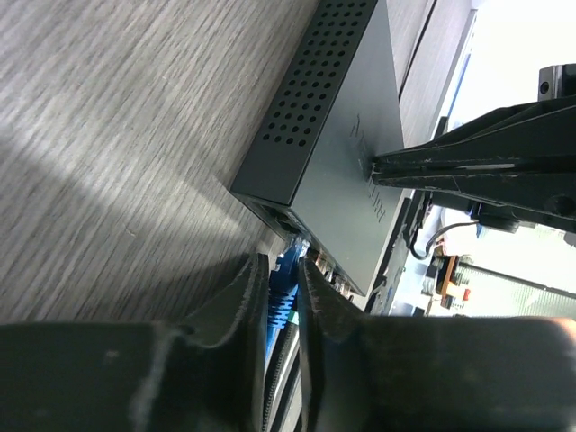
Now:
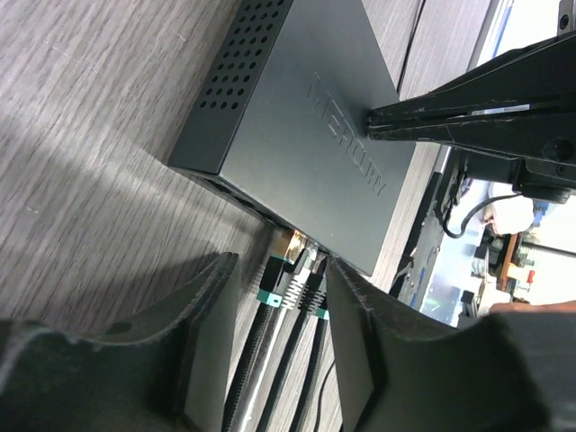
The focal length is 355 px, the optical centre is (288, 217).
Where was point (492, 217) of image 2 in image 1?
[443, 239]
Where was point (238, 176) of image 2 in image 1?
[302, 208]
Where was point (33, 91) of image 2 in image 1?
[148, 122]
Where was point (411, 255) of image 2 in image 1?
[384, 274]
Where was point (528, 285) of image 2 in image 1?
[463, 302]
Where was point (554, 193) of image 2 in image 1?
[506, 223]
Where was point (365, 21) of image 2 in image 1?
[392, 70]
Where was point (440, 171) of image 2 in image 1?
[410, 197]
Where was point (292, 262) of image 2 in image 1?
hidden
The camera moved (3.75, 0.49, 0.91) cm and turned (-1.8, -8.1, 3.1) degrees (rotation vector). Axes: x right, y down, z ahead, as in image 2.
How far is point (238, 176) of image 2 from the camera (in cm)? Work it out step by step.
Same point in image 1: (302, 208)
Lens distortion: small
Without the rotation = (302, 208) rotated by (1.8, 8.1, -3.1) degrees = (352, 194)
Parallax in x = 352 - 238 = 114 px
Pixels from centre = 352 - 288 = 64 px
Depth = (focal length * move right - pixels from centre * move ahead) / parallax = (355 * 3.75 - 64 * 0.91) / 114 = (1331.25 - 58.24) / 114 = 1273.01 / 114 = 11.2 cm
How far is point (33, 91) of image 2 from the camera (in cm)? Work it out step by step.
Same point in image 1: (148, 122)
Lens distortion: small
Without the rotation = (148, 122) rotated by (1.8, 8.1, -3.1) degrees = (197, 121)
Parallax in x = 197 - 33 = 164 px
Pixels from centre = 197 - 288 = -91 px
Depth = (focal length * move right - pixels from centre * move ahead) / parallax = (355 * 3.75 - (-91) * 0.91) / 164 = (1331.25 - (-82.81)) / 164 = 1414.06 / 164 = 8.6 cm
